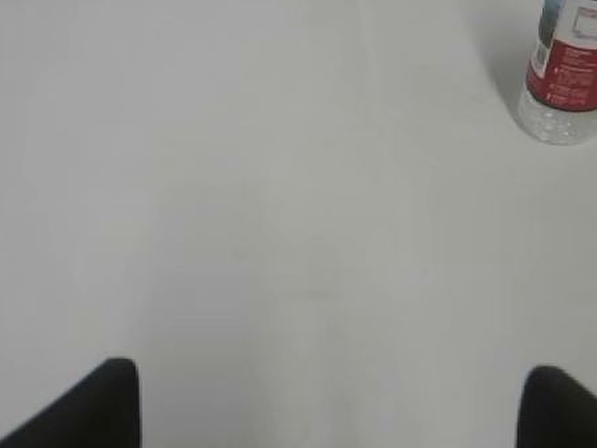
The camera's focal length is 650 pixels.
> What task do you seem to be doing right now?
I may be about to reach for something on a pale surface, but the exact task isn't clear.
> Check which of the spot at pixel 448,416 and the spot at pixel 503,277 is farther from the camera.
spot at pixel 503,277
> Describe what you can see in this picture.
A pale, mostly empty surface with a partly visible clear bottle with a red and white label at the upper right, and two dark gripper fingers at the bottom corners.
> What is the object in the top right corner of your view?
A clear bottle with a red and white label
